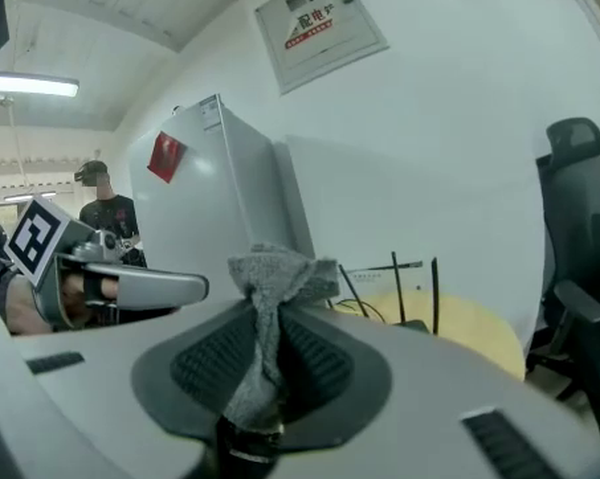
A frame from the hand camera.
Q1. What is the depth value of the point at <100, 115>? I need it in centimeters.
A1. I'd say 159 cm.

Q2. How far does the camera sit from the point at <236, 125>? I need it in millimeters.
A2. I'd say 613 mm.

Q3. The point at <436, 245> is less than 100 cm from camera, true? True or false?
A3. True.

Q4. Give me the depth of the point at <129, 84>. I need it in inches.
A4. Approximately 53 in.

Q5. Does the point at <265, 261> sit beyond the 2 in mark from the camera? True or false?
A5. True.

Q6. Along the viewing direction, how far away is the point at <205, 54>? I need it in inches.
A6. I'd estimate 39 in.

